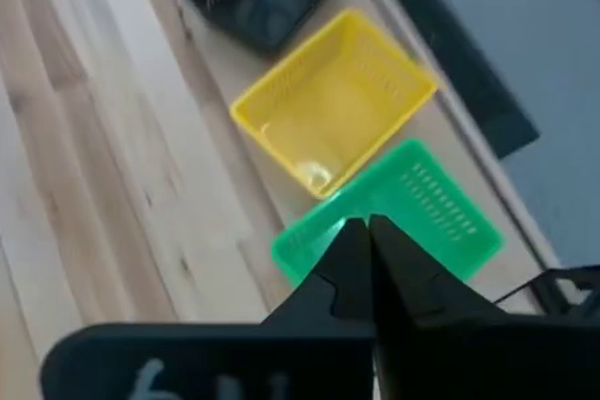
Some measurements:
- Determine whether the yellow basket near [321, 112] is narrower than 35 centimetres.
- yes
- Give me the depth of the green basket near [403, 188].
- 38 centimetres
